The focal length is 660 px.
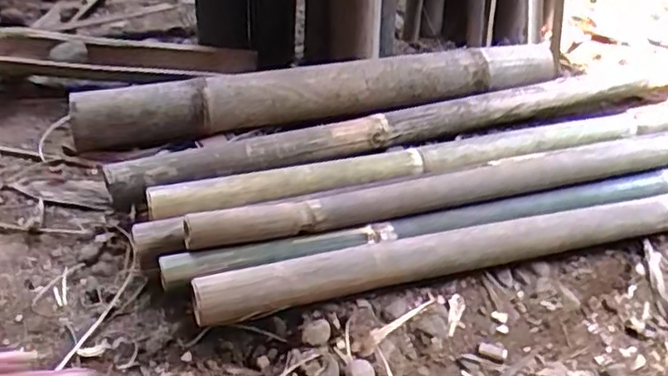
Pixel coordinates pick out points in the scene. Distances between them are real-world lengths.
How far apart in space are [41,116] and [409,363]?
597 millimetres

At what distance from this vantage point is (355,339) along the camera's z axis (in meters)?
0.71

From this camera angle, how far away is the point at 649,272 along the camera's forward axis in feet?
2.71

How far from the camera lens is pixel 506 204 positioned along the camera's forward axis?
0.82 meters

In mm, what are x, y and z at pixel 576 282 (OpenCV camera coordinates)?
(295, 116, 809)

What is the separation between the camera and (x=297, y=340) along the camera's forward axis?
27.37 inches

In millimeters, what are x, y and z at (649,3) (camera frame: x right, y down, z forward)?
(649, -379, 1365)

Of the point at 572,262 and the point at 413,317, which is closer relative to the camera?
the point at 413,317

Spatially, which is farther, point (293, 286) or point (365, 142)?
point (365, 142)

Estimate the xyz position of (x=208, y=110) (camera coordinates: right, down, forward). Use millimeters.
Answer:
(-167, -103, 884)

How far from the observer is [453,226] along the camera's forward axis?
2.641 ft

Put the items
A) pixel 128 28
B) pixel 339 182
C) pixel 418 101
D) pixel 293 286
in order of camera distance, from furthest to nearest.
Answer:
pixel 128 28 > pixel 418 101 > pixel 339 182 > pixel 293 286

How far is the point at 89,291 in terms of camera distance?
0.74 m

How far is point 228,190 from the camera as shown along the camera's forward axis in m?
0.79

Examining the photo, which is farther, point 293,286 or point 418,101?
point 418,101

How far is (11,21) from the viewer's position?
98.1 centimetres

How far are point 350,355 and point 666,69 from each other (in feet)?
2.92

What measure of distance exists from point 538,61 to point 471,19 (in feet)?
0.41

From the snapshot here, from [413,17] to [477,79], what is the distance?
9.14 inches

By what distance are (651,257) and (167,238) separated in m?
0.60

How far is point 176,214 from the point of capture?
75.2 centimetres

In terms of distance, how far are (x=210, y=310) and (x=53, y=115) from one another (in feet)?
1.35

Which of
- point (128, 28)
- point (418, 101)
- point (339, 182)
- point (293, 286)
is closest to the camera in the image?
point (293, 286)
